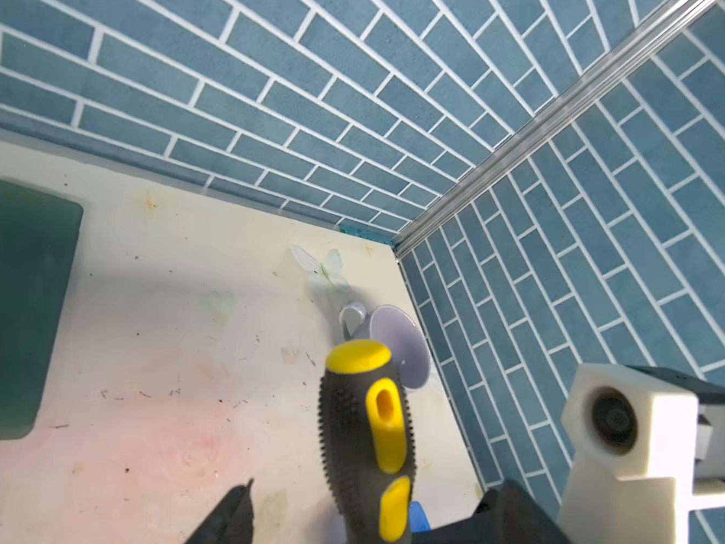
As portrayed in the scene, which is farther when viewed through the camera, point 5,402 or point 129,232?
point 129,232

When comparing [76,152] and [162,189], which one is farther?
[162,189]

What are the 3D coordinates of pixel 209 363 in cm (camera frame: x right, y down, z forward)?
(-15.9, 9.0, 38.7)

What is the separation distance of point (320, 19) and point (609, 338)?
552 mm

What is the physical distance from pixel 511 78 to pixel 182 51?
1.396ft

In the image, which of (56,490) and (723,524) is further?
(723,524)

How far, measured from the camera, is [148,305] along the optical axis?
0.38 meters

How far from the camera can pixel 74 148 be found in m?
0.43

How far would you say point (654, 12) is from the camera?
491 mm

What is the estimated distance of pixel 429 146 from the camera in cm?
60.0

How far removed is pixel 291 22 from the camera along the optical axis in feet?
1.25

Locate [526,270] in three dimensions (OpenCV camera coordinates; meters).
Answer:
(0.285, -0.001, 0.619)

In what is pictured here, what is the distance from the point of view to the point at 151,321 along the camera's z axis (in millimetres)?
370

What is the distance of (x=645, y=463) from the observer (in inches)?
3.86

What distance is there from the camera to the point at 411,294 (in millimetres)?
779

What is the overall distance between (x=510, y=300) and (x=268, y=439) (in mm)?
454

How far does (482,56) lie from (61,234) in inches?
19.76

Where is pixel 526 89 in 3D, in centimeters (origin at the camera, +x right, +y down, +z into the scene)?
(25.1, -25.9, 55.1)

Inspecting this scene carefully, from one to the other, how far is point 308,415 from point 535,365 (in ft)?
1.28

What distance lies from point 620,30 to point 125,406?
28.75 inches

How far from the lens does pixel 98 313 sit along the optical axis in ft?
1.13

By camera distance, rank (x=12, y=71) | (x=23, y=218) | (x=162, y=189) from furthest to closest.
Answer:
(x=162, y=189), (x=12, y=71), (x=23, y=218)

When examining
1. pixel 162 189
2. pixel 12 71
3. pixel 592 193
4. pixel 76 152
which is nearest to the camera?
pixel 12 71
